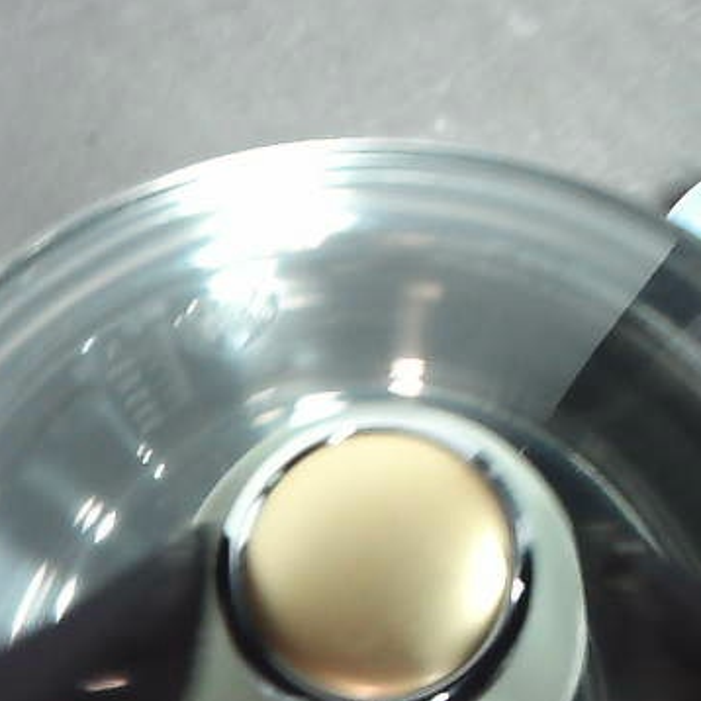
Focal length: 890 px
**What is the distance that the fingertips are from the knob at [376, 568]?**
1.0 cm

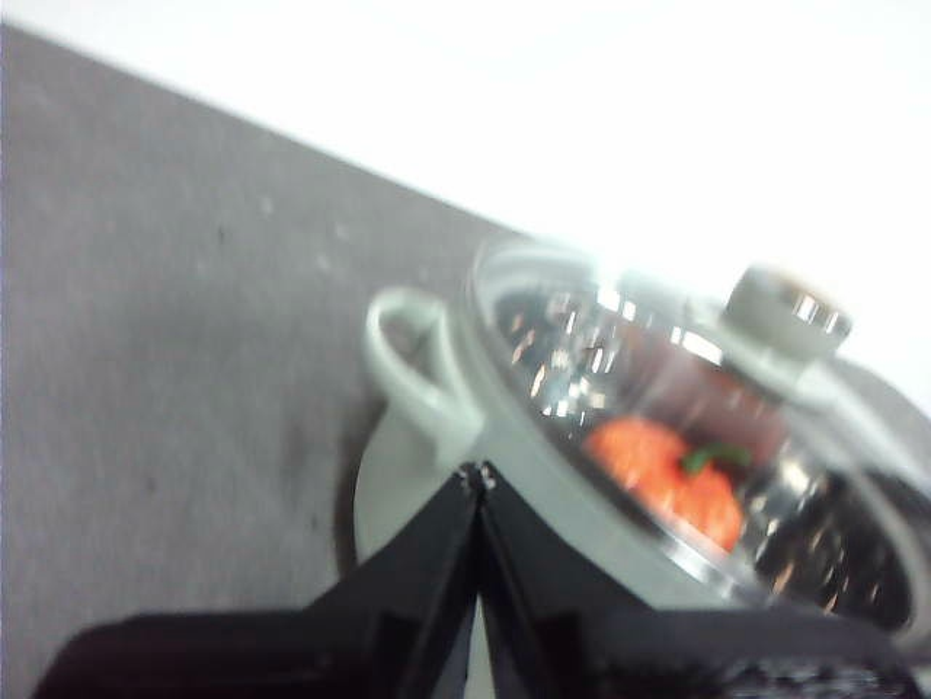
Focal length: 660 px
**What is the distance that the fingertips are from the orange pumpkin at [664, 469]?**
19.9 cm

